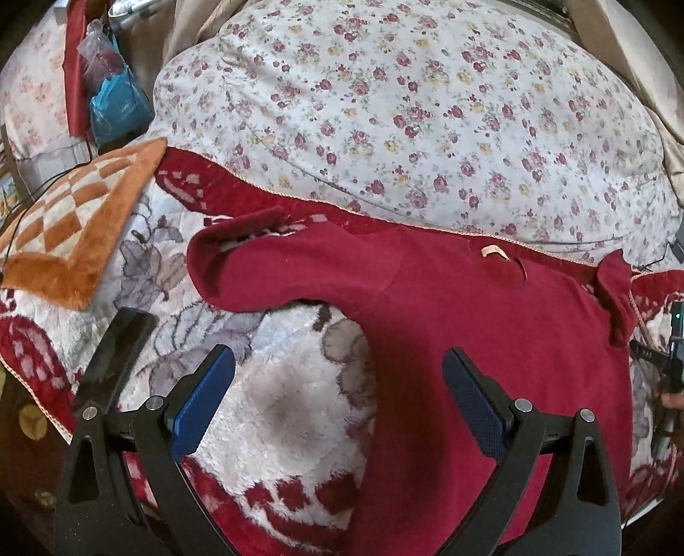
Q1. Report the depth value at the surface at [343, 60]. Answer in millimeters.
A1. ~376mm.

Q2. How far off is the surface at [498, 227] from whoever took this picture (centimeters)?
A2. ~41.1cm.

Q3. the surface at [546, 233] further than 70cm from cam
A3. No.

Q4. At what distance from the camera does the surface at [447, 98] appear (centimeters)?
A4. ~35.9cm.

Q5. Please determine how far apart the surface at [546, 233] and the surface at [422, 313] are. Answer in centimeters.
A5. ~37.2cm.

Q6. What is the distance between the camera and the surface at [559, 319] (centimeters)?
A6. ~24.6cm.

